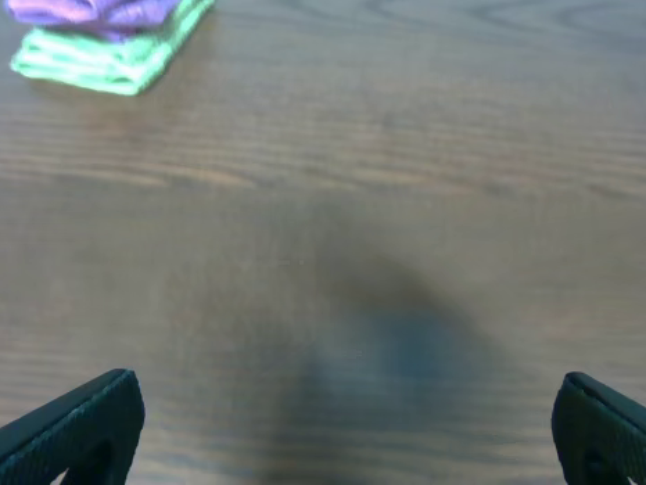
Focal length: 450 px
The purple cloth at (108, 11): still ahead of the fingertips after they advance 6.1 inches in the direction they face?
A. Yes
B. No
A. Yes
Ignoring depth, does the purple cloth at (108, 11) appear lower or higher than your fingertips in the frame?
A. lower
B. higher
B. higher
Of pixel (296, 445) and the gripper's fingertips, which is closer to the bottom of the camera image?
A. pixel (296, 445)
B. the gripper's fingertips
A. pixel (296, 445)
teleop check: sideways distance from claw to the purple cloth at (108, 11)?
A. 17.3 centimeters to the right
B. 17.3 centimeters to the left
B. 17.3 centimeters to the left
